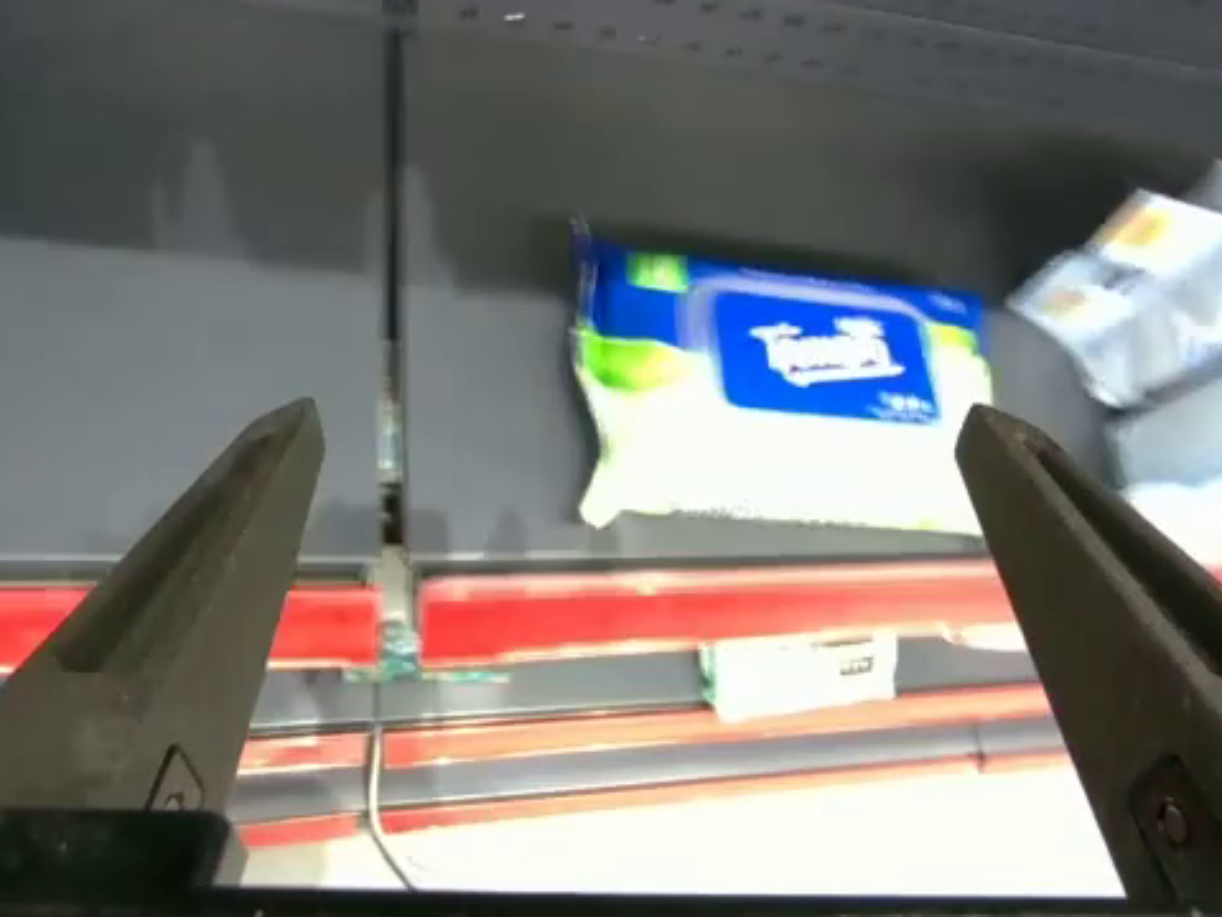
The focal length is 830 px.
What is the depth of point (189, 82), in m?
0.375
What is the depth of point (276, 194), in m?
0.363
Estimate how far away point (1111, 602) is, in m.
0.087
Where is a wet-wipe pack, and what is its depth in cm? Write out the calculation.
Pixel: (782, 385)
Endpoints: (578, 381), (987, 390)
Size in the image = √((987 − 578)² + (390 − 381)²) = 409 px
Real size ≈ 17.4 cm
Depth = focal length × real size ÷ size in the image = 830 × 17.4 ÷ 409 = 35.3 cm
